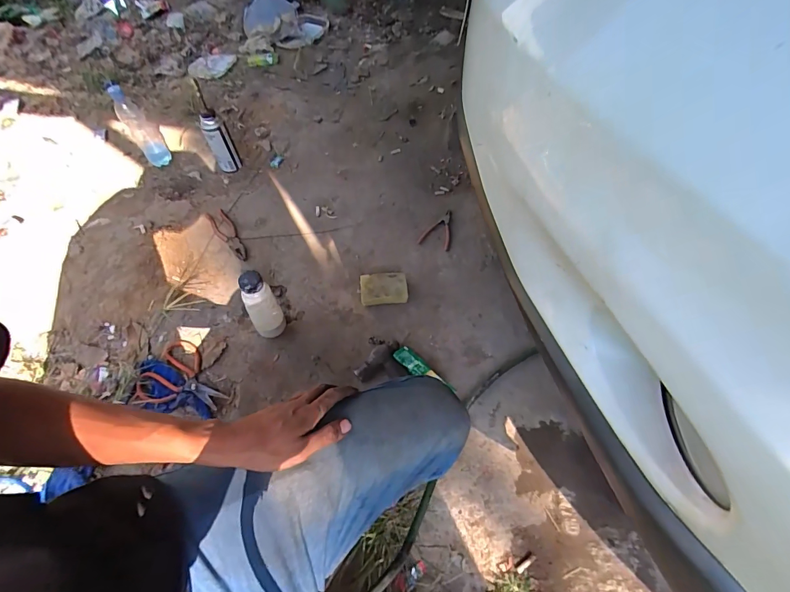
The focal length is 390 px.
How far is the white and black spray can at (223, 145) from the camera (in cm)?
112.1
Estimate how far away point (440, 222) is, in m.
1.008
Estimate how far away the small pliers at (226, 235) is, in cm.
100.8
